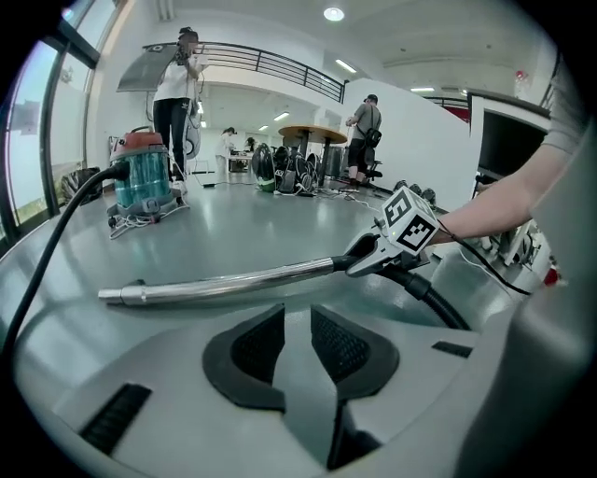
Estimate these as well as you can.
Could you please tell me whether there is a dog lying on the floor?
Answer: No, there is no dog in view on the floor.
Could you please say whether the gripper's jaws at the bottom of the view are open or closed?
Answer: The jaws are open, with a gap between them.
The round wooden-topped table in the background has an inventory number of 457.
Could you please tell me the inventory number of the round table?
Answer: It is 457.
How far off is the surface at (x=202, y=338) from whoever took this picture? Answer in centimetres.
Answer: Roughly 17.5 centimetres.
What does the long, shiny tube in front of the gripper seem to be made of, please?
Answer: It seems to be made of metal.
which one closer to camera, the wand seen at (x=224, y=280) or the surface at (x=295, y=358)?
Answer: The surface at (x=295, y=358).
